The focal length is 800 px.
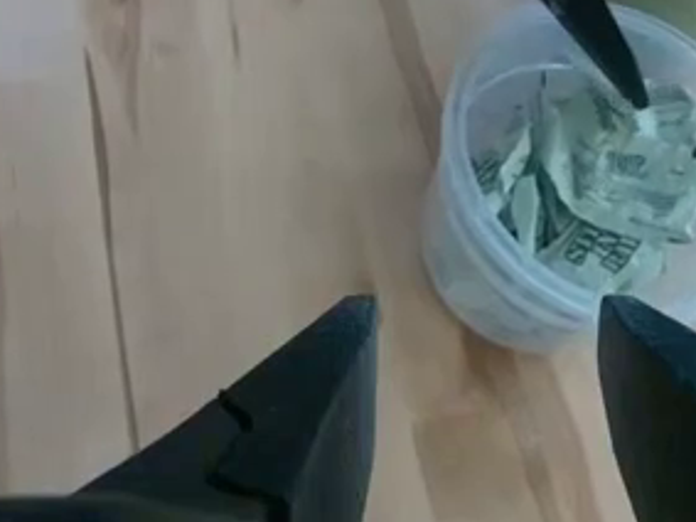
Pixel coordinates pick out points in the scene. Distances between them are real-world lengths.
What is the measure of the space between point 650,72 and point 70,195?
0.198 m

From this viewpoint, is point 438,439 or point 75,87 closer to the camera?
point 438,439

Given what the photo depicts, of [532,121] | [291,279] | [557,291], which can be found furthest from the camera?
[291,279]

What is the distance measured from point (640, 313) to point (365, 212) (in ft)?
0.665

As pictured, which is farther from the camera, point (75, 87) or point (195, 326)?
point (75, 87)

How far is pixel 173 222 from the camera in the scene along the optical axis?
0.285 metres

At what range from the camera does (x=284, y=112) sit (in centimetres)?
30.8

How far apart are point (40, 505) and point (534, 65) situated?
0.728ft

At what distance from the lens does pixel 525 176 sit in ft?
0.761

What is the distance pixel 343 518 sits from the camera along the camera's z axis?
0.084m

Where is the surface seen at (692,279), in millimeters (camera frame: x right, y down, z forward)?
(98, 5, 221)

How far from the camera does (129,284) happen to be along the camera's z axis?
27.5 centimetres

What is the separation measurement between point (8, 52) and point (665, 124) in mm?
231

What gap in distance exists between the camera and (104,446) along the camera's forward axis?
25.6 cm

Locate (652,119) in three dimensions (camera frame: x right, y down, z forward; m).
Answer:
(0.095, -0.044, 0.239)

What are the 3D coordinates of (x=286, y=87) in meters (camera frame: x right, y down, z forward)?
(-0.023, -0.068, 0.313)

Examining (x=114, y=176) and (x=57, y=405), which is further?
(x=114, y=176)

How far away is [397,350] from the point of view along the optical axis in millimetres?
282

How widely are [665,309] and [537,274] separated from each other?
3.8cm

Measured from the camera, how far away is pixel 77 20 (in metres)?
0.308

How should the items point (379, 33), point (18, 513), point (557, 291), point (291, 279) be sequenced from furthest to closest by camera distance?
point (379, 33) → point (291, 279) → point (557, 291) → point (18, 513)

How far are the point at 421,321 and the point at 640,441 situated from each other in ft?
0.626

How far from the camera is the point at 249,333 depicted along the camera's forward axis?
0.275 metres
